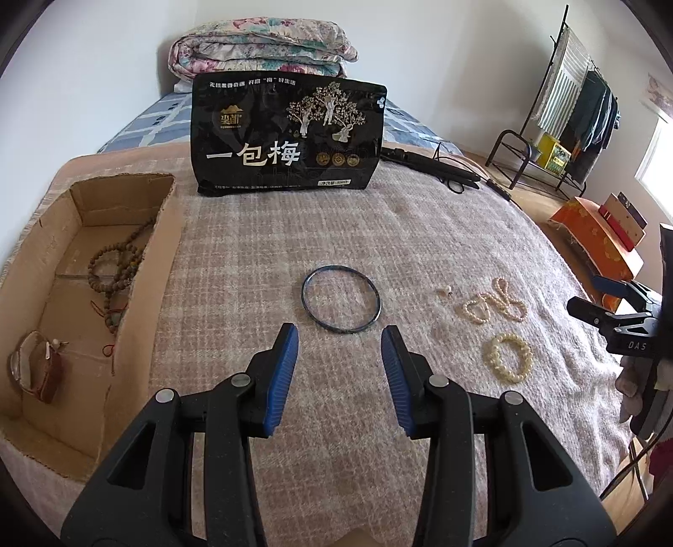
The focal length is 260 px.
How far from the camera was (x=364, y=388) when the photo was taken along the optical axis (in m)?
0.17

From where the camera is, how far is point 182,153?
0.34m

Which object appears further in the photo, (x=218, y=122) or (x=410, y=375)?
(x=218, y=122)

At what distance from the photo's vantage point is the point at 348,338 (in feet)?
0.65

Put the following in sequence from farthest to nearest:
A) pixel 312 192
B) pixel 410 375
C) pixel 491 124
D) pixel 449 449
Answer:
pixel 491 124 → pixel 312 192 → pixel 410 375 → pixel 449 449

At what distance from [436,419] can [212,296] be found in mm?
192

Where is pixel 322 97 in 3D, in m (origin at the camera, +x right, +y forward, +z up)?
(-0.018, 0.254, 0.193)

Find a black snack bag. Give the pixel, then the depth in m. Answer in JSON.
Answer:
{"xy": [288, 136], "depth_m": 0.275}

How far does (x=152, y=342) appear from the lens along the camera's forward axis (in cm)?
15.2

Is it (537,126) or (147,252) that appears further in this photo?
(537,126)

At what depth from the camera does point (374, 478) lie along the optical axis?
12.8 cm

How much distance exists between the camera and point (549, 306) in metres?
0.28

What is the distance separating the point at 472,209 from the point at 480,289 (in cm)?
19.1

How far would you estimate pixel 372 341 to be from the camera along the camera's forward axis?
0.20 m

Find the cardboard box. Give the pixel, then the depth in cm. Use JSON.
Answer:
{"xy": [139, 270], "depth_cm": 12.9}

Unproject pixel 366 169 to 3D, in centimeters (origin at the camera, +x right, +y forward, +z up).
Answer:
(3.8, 32.9, 12.8)

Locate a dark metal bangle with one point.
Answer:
(341, 300)

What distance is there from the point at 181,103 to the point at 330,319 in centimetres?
86.9

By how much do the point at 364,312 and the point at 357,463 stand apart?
12.5 cm

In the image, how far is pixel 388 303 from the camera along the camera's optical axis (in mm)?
232
